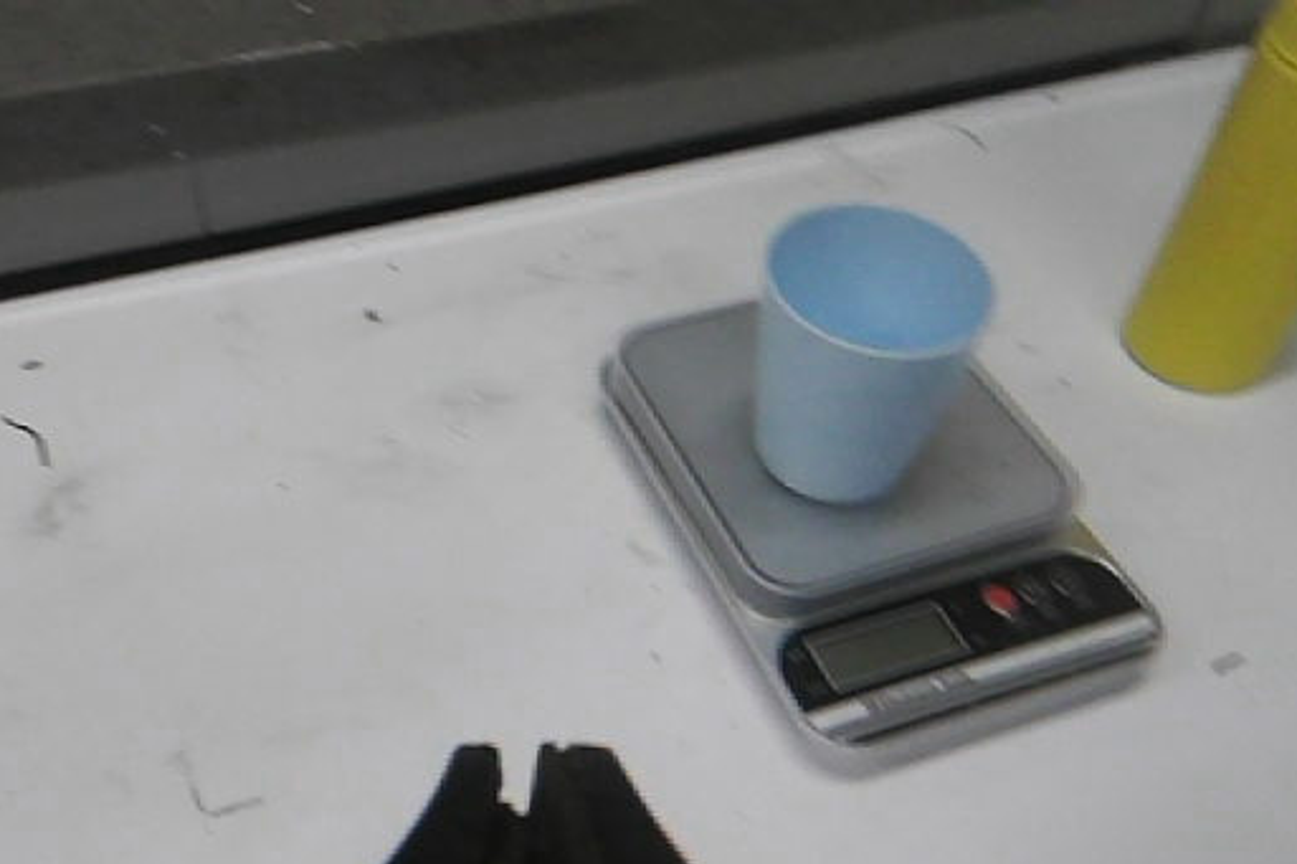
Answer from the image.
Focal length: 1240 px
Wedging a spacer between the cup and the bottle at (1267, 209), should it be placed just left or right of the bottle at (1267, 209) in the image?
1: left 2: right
1: left
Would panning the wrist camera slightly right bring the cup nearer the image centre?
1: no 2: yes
2: yes
